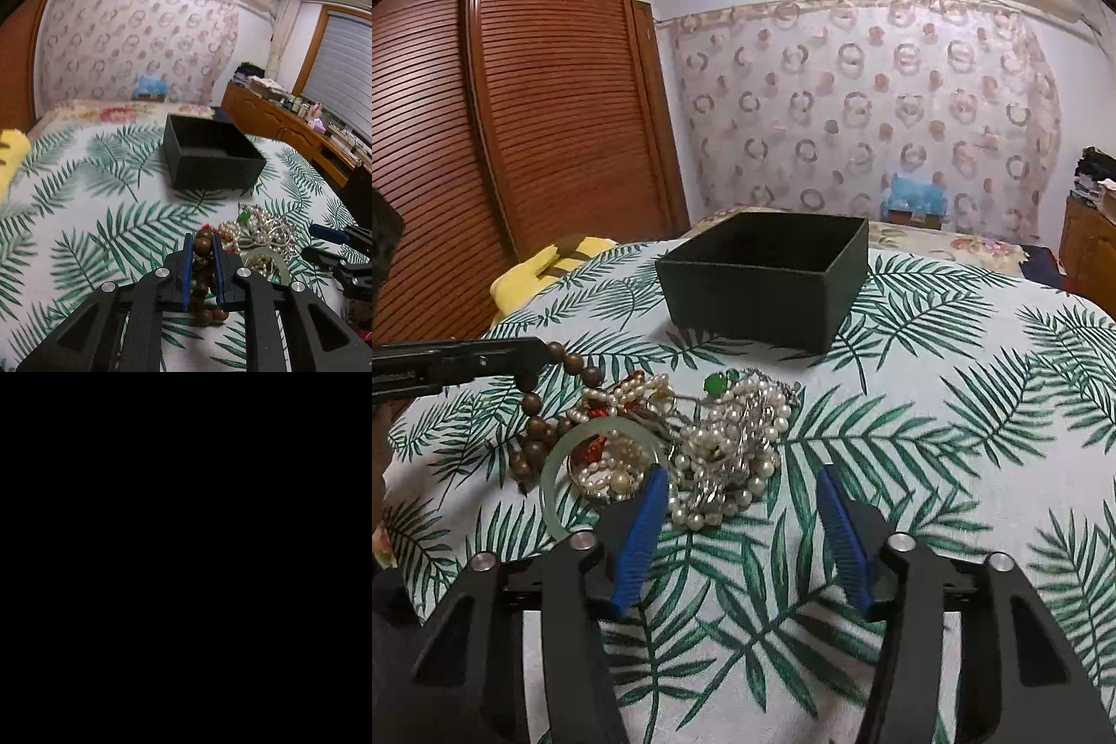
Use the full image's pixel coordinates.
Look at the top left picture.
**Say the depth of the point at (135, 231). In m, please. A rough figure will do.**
0.2

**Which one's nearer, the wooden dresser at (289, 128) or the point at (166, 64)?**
wooden dresser at (289, 128)

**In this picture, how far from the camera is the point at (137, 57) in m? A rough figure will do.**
1.5

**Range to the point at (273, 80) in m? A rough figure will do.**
1.7

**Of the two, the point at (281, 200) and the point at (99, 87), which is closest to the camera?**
point at (281, 200)

